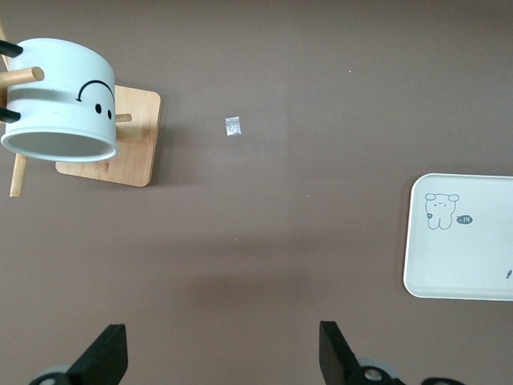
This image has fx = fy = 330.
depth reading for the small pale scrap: 21.9 inches.
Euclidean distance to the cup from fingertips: 8.9 inches.
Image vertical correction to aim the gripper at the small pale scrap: Up.
